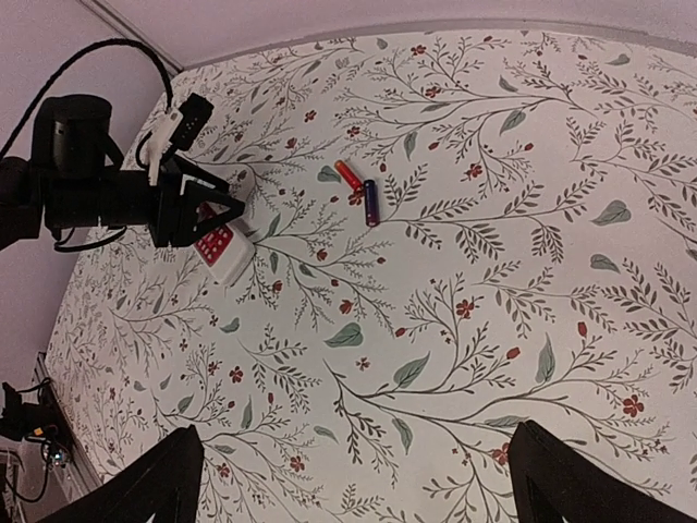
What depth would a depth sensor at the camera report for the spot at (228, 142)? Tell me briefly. Around 472 mm.
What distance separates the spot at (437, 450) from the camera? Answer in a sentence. The depth is 228 mm.
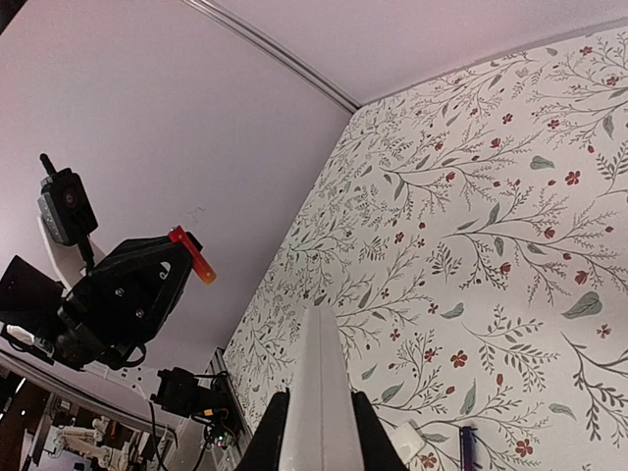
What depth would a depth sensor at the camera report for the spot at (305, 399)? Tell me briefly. Around 75 mm.
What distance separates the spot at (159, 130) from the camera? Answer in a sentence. The depth is 690 mm.
